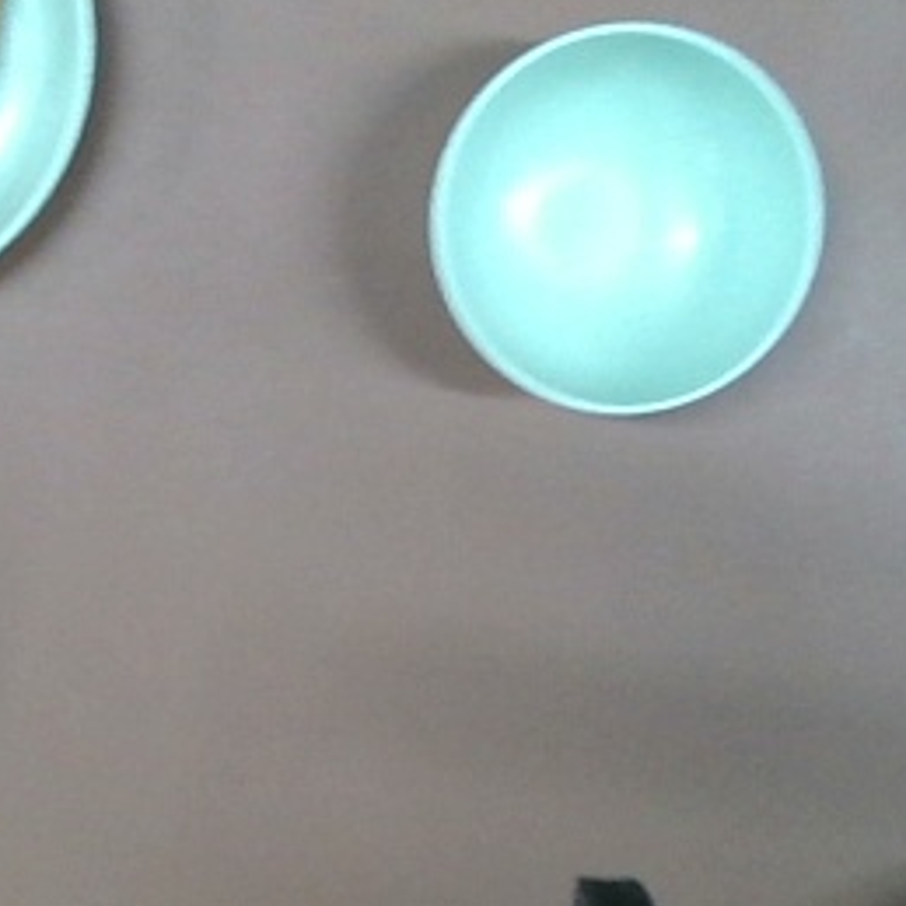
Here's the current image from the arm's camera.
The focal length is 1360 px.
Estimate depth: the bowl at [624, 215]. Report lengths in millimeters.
~511 millimeters.
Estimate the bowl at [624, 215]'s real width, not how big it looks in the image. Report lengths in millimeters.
~139 millimeters.
